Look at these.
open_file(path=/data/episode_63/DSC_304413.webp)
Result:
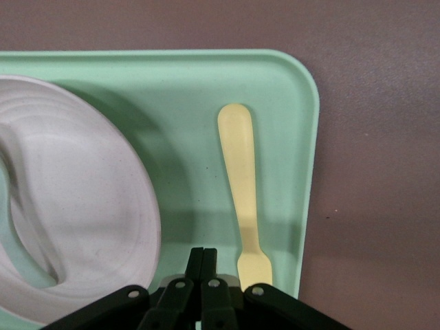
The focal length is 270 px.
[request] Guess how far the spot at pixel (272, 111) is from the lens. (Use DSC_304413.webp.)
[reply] 6.7 in
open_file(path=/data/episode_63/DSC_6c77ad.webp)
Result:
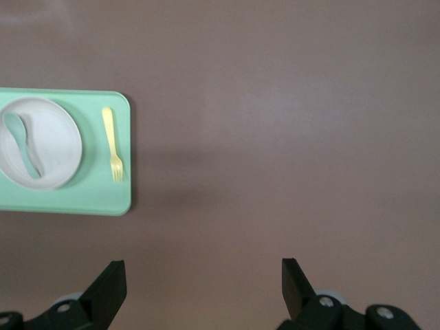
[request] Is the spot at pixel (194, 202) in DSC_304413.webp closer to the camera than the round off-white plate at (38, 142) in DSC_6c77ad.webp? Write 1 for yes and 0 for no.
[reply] 1
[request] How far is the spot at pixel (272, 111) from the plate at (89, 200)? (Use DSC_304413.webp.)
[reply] 6.1 in
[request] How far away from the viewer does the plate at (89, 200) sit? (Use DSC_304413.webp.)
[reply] 8.2 in
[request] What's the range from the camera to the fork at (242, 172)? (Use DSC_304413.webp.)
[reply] 7.2 in
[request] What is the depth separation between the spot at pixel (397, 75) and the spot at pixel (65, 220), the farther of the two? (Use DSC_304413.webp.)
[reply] 2.5 in
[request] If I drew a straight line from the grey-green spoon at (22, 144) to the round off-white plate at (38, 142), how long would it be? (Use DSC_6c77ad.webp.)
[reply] 1.1 in
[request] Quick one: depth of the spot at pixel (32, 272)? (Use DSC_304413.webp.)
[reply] 9.0 in
